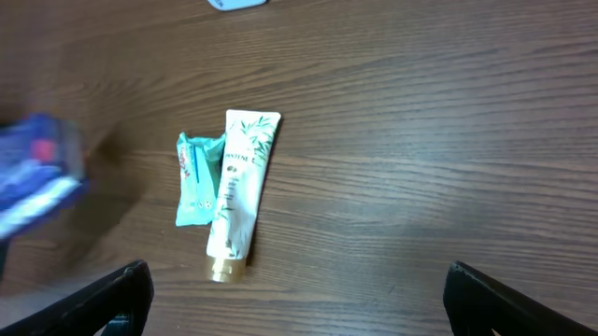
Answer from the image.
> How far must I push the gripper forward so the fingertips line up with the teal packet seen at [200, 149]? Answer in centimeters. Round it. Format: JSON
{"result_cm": 29}
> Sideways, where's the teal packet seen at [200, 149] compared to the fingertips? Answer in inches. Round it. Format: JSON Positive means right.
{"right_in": -5}
